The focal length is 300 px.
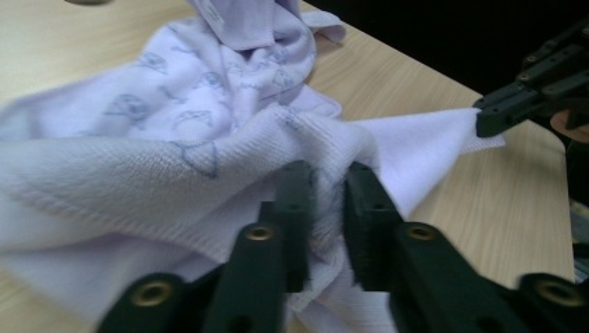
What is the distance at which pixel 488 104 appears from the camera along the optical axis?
0.219 metres

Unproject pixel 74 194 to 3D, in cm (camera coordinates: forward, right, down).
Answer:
(8.9, -6.6, 0.8)

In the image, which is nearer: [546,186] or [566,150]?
[546,186]

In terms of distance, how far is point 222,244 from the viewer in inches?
4.87

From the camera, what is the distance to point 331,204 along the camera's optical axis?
0.101m

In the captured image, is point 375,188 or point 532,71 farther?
point 532,71

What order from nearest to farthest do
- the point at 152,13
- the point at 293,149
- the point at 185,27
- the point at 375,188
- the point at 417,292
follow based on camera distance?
1. the point at 417,292
2. the point at 375,188
3. the point at 293,149
4. the point at 185,27
5. the point at 152,13

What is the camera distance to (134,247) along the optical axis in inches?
5.01

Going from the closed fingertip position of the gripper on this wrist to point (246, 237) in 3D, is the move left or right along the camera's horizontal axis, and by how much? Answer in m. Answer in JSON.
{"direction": "left", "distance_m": 0.020}

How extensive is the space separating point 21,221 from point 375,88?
320 millimetres

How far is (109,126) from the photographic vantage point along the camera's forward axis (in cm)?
20.2

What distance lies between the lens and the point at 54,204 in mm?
88

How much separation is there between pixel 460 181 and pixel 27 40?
15.34 inches

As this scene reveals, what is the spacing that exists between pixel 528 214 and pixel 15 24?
47.4 cm

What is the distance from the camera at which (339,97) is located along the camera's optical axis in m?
0.310

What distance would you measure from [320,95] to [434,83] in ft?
0.571

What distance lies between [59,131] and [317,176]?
18.7 centimetres

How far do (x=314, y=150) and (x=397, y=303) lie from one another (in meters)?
0.061

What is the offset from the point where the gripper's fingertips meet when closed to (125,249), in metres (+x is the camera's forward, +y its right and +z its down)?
(0.013, -0.081, 0.027)

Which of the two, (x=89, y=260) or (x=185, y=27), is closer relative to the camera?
(x=89, y=260)

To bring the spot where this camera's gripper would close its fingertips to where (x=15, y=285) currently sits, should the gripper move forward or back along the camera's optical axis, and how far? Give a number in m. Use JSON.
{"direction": "forward", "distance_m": 0.023}

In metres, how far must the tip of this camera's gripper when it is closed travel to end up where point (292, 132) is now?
0.023

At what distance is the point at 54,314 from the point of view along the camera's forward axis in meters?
0.128

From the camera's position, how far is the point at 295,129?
115 millimetres

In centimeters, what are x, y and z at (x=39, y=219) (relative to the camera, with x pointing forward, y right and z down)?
(9.2, -7.9, 1.6)

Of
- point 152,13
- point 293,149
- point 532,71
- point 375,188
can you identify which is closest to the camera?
point 375,188

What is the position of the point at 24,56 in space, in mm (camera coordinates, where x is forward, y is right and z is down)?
(237, -214, -88)
